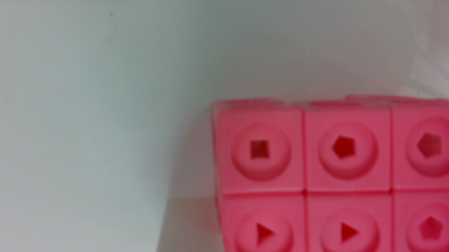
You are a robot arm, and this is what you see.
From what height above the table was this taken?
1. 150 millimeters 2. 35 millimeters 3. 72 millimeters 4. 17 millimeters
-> 1
